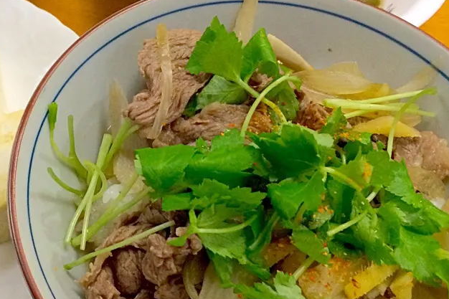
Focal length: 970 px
I want to know how far the sliced beef near 212,124 is from the camera.
(1) 0.573 m (2) 0.181 m (3) 0.322 m (4) 0.101 m
3

What distance separates the sliced onion near 164,80 from the camera?
(1) 1.447 m (2) 0.689 m (3) 0.156 m (4) 0.328 m
4

I want to know how far the point at 145,264 is from the camera.
(1) 1.255 m (2) 0.307 m (3) 0.152 m (4) 0.621 m
2

What distance is the point at 254,252 from the camera at?
(1) 0.297 m (2) 2.665 m (3) 0.617 m (4) 1.282 m
1

